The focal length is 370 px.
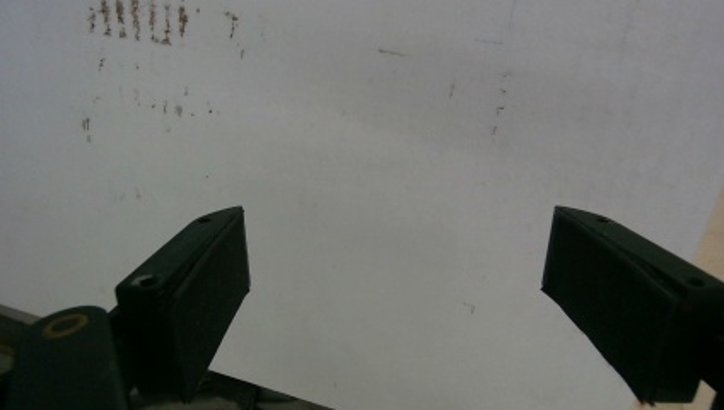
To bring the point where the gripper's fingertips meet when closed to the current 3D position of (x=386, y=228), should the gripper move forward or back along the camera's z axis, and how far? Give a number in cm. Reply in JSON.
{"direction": "forward", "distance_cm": 11.2}

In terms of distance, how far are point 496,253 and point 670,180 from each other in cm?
9.5

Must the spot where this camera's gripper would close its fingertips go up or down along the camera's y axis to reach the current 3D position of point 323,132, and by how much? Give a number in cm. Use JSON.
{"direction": "up", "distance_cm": 5.2}

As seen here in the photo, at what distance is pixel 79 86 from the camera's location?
9.78 inches

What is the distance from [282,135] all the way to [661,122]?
20.4 cm

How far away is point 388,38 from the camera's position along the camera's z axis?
20.4cm

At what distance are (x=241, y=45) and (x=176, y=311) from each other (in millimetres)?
197

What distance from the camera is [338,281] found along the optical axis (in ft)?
0.780

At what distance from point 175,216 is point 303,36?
0.479 ft

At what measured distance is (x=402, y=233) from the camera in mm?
224

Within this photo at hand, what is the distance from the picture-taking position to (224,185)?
241mm

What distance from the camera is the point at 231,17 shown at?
21.9 cm

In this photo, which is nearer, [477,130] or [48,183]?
[477,130]

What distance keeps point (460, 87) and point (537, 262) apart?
0.108m

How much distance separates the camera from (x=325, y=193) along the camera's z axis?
0.228 metres

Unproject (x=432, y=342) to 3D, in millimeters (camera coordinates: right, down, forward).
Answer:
(46, 86, 233)

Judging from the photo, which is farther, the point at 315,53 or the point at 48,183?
the point at 48,183

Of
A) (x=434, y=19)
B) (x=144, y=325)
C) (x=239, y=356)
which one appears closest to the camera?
(x=144, y=325)

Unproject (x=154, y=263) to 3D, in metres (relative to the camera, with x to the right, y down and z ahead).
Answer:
(-0.040, 0.011, 0.072)

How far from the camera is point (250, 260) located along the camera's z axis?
248 mm

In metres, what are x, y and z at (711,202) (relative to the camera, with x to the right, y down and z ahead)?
(0.180, -0.002, 0.189)

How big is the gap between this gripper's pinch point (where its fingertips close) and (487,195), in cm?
11.7

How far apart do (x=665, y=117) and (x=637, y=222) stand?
0.182 ft

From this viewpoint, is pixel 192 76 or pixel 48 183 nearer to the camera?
pixel 192 76

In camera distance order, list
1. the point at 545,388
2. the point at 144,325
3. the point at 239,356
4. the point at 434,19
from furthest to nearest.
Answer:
1. the point at 239,356
2. the point at 545,388
3. the point at 434,19
4. the point at 144,325

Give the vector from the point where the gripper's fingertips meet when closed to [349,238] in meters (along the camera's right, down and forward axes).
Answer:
(-0.016, 0.012, 0.118)

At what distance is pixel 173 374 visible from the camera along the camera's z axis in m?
0.067
